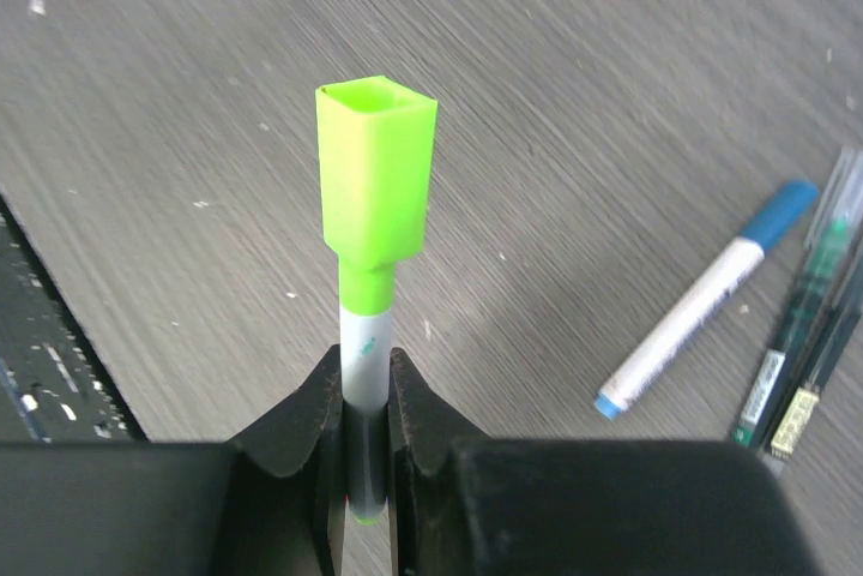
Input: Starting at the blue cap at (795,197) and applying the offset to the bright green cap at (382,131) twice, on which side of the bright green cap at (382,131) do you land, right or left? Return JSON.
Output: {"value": "left"}
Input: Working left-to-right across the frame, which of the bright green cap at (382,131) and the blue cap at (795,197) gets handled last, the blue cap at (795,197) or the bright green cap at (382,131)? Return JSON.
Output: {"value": "the blue cap"}
